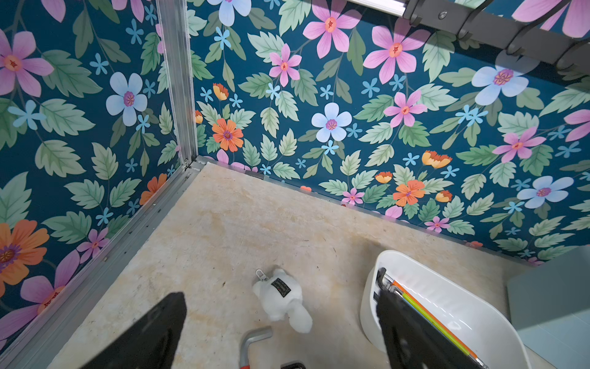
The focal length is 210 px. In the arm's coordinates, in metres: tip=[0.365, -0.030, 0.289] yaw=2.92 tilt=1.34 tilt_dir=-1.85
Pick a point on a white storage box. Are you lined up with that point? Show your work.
White storage box: at (370, 306)
Where the gripper would land if lowered vertically: below the picture
Gap right in the picture ≈ 0.188 m
Gap up in the picture ≈ 0.092 m
Picture right, in the arm's axes = (cos(yaw), sin(yaw)) = (cos(2.92), sin(2.92)) = (-0.976, 0.220)
Picture up, in the arm's axes = (-sin(yaw), cos(yaw)) = (-0.220, -0.976)
Move = gap right · picture right + gap up · picture up = 0.188 · (-0.976, 0.220) + 0.092 · (-0.220, -0.976) = (-0.204, -0.048) m
Goal = tip + move = (0.365, -0.030) + (-0.204, -0.048) = (0.161, -0.078) m
Distance to move = √((-0.204)² + (-0.048)²) = 0.210 m
Lined up (within 0.02 m)? 0.210 ≥ 0.02, so no
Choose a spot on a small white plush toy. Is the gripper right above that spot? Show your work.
Small white plush toy: at (281, 300)
Where the gripper would land if lowered vertically: below the picture
Gap right in the picture ≈ 0.046 m
Gap up in the picture ≈ 0.095 m
Picture right, in the arm's axes = (cos(yaw), sin(yaw)) = (cos(2.92), sin(2.92)) = (-0.976, 0.220)
Picture up, in the arm's axes = (-sin(yaw), cos(yaw)) = (-0.220, -0.976)
Move = gap right · picture right + gap up · picture up = 0.046 · (-0.976, 0.220) + 0.095 · (-0.220, -0.976) = (-0.066, -0.083) m
Goal = tip + move = (0.365, -0.030) + (-0.066, -0.083) = (0.299, -0.113) m
Distance to move = √((-0.066)² + (-0.083)²) = 0.106 m
Lined up (within 0.02 m)? 0.106 ≥ 0.02, so no
